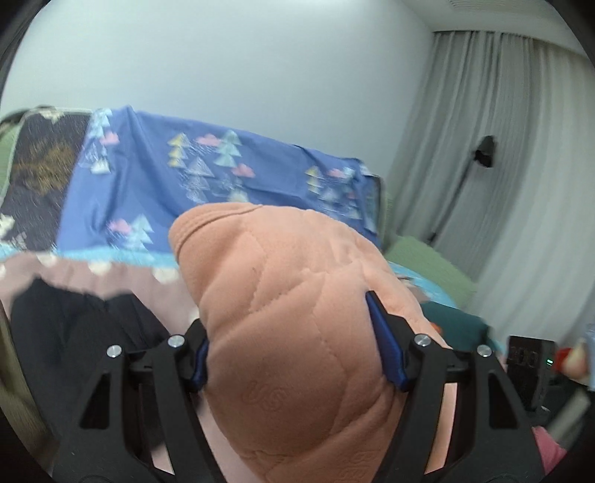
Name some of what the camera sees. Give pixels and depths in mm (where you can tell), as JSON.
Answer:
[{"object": "black garment", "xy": [74, 334]}, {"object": "dark green garment", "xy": [453, 322], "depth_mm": 427}, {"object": "floor lamp", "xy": [483, 151], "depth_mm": 778}, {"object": "folded peach quilted fleece garment", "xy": [289, 315], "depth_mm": 83}, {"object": "blue patterned sheet", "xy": [208, 178], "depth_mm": 787}]

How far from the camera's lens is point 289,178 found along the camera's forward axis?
96.0cm

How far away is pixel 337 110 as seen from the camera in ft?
3.688

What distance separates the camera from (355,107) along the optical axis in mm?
1165

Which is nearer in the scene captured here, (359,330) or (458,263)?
(359,330)

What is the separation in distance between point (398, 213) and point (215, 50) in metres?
1.463

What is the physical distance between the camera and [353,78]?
1.074 metres

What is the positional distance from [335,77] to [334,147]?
1.383 ft

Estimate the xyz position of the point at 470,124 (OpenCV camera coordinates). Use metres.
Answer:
(1.068, -0.700, 0.978)

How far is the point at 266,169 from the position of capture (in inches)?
35.58

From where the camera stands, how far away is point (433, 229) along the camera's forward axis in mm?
1240

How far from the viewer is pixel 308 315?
0.274ft

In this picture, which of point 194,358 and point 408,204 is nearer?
point 194,358

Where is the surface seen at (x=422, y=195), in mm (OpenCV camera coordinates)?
(802, -269, 1303)

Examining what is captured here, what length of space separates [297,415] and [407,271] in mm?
1098

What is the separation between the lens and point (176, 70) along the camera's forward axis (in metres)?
0.672

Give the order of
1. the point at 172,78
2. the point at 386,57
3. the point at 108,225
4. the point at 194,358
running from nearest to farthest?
the point at 194,358 < the point at 108,225 < the point at 172,78 < the point at 386,57

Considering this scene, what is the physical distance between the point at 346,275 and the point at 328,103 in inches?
48.94
